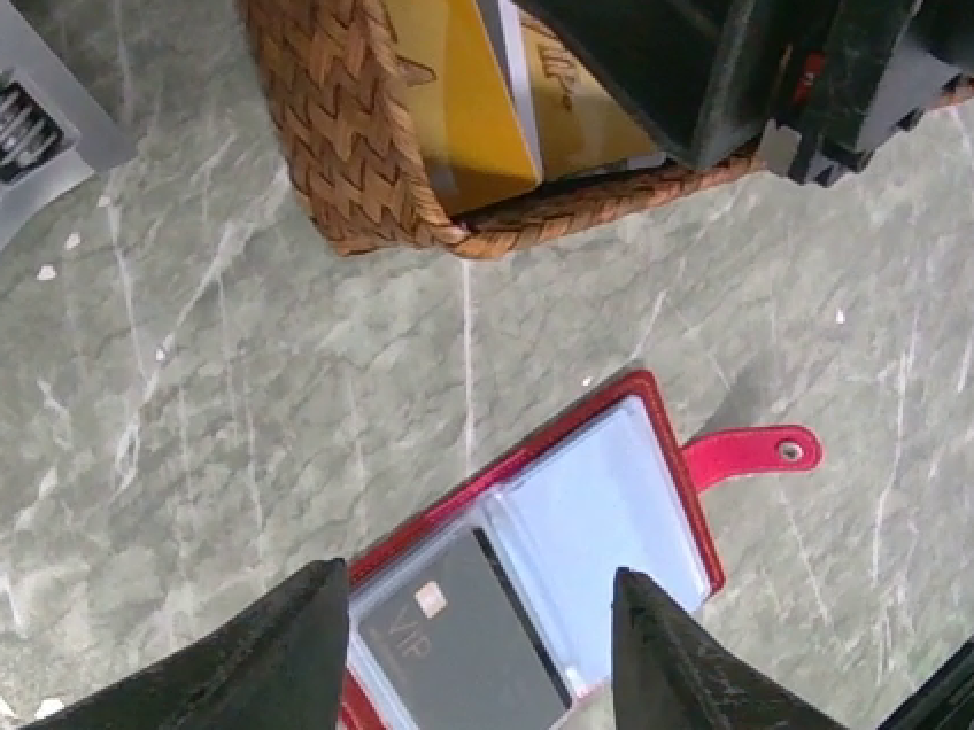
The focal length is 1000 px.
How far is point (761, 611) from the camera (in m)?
0.434
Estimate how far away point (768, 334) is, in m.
0.402
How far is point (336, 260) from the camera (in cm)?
29.9
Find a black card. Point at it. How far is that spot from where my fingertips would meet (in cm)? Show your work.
Where the fingertips would meet: at (478, 586), depth ≈ 14.9 cm
Black card: at (451, 637), depth ≈ 33.2 cm
Ahead = object depth - fingertip depth = 33.2 - 14.9 = 18.3 cm
Right of the fingertips ≈ -1.6 cm
Down from the fingertips ≈ 3.8 cm
Distance = sqrt(ahead^2 + right^2 + down^2) = sqrt(18.3^2 + (-1.6)^2 + 3.8^2) = 18.8 cm
